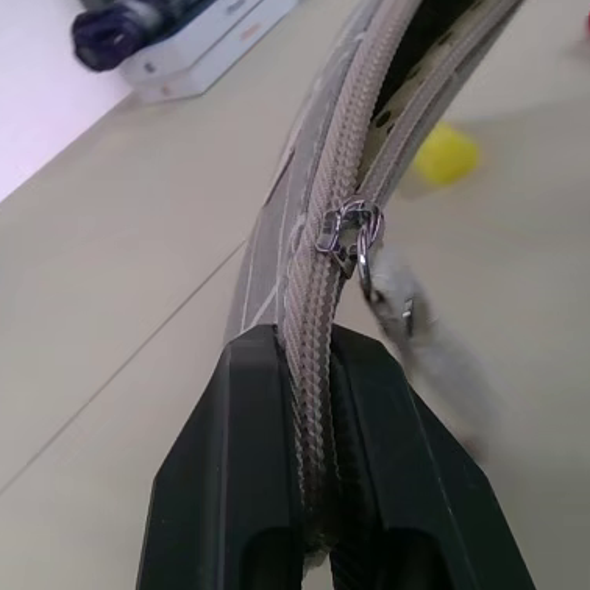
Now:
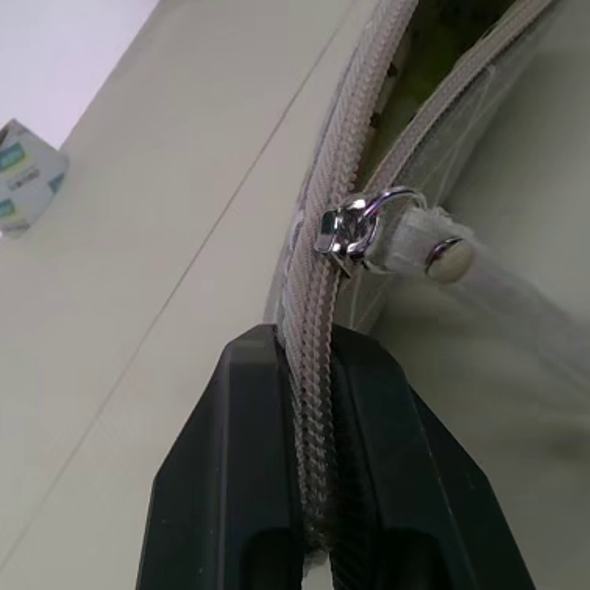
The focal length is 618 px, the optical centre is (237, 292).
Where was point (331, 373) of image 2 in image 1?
on the gripper
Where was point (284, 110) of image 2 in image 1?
[195, 281]
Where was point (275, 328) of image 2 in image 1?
on the gripper
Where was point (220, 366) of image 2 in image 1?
on the gripper
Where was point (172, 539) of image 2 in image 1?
on the gripper
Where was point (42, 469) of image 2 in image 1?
out of view
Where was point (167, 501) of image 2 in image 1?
on the gripper
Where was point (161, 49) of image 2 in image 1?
[96, 164]
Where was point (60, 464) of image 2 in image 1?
out of view
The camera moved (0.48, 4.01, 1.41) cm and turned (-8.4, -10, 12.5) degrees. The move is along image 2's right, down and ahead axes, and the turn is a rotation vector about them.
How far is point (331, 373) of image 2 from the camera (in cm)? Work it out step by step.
Same point in image 1: it moves with the camera, so can't triangulate
Estimated depth ≈ 7.6 cm
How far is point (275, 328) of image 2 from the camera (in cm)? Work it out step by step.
Same point in image 1: it moves with the camera, so can't triangulate
Estimated depth ≈ 8.6 cm
